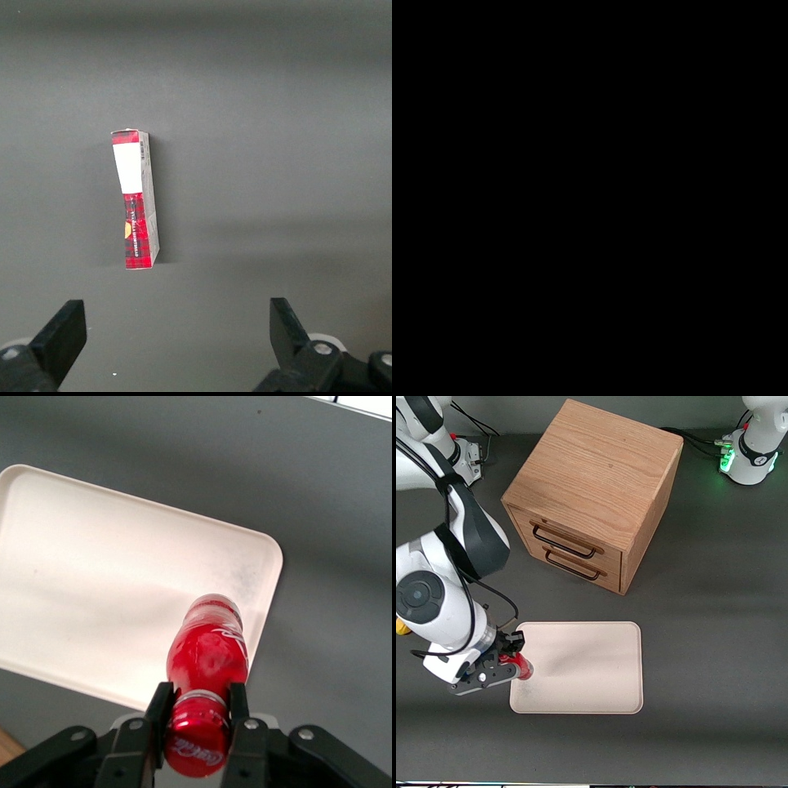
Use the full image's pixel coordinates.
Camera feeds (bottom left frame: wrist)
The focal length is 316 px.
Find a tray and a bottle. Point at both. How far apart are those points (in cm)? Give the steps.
Tray: pixel (82, 583), depth ≈ 41.7 cm
Bottle: pixel (206, 653), depth ≈ 16.8 cm
Offset in the image plane ≈ 17.8 cm
Depth offset = 41.7 - 16.8 = 24.9 cm
Total distance = sqrt(offset in the image plane^2 + depth offset^2) = sqrt(17.8^2 + 24.9^2) = 30.6 cm
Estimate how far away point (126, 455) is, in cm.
40.2
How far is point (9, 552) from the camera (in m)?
0.416
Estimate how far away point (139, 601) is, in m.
0.417
